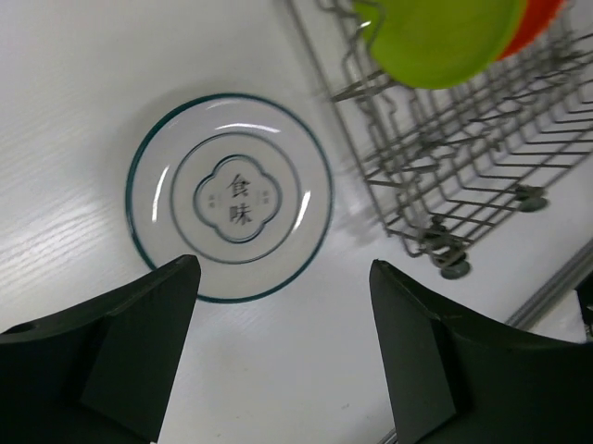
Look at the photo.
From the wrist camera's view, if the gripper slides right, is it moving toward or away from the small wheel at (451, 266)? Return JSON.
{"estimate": "toward"}
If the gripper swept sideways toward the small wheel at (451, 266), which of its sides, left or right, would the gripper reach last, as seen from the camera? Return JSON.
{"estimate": "right"}
